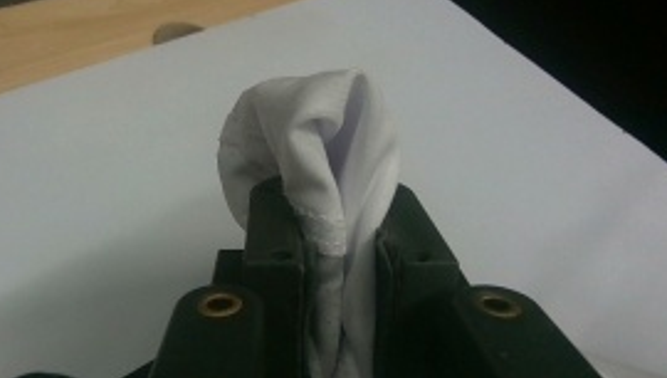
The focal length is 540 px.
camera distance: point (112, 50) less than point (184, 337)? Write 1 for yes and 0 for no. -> 0
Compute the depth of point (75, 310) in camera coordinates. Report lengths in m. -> It's 0.227 m away.
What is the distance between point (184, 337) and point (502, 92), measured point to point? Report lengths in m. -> ~0.424 m
